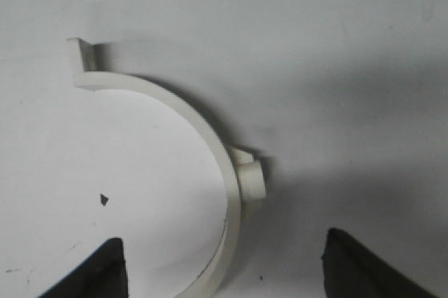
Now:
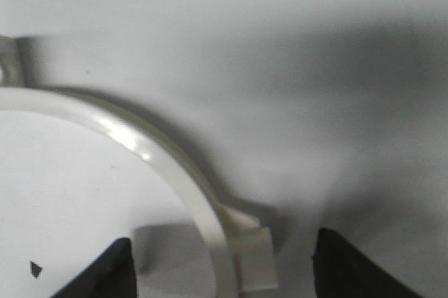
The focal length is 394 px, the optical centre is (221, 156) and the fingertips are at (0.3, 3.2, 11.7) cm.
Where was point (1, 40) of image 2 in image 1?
[87, 45]
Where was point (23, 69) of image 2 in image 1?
[97, 64]
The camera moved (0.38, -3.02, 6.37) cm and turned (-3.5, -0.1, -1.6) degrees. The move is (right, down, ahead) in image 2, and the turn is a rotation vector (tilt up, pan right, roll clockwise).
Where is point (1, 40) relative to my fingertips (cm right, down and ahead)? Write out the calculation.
In image 1: (87, 45)
Lens distortion: small
Corrected for the turn = (87, 45) rotated by (3.5, 0.1, 1.6) degrees = (89, 15)
Disparity in x = 89 - 1 = 88 px
Pixels from centre = 89 - 221 = -132 px
Depth = (focal length * move right - pixels from centre * move ahead) / disparity = (394 * 0.38 - (-132) * 6.37) / 88 = (149.72 - (-840.84)) / 88 = 990.56 / 88 = 11.3 cm
Right of the camera = (x - centre x) * depth / focal length = (1 - 221) * 11.3 / 394 = -6.3 cm
Down from the camera = (y - centre y) * depth / focal length = (40 - 156) * 11.3 / 394 = -3.3 cm
Offset = (right, down, depth) - fingertips = (-6.3, -3.3, 11.3) - (0.3, 3.2, 11.7) = (-6.6, -6.5, -0.4) cm
Between the fingers? no
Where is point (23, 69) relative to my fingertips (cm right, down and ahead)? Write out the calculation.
In image 1: (97, 64)
Lens distortion: small
Corrected for the turn = (97, 64) rotated by (3.5, 0.1, 1.6) degrees = (99, 35)
Disparity in x = 99 - 23 = 76 px
Pixels from centre = 99 - 221 = -122 px
Depth = (focal length * move right - pixels from centre * move ahead) / disparity = (394 * 0.38 - (-122) * 6.37) / 76 = (149.72 - (-777.14)) / 76 = 926.86 / 76 = 12.2 cm
Right of the camera = (x - centre x) * depth / focal length = (23 - 221) * 12.2 / 394 = -6.1 cm
Down from the camera = (y - centre y) * depth / focal length = (69 - 156) * 12.2 / 394 = -2.7 cm
Offset = (right, down, depth) - fingertips = (-6.1, -2.7, 12.2) - (0.3, 3.2, 11.7) = (-6.4, -5.9, 0.5) cm
Between the fingers? no
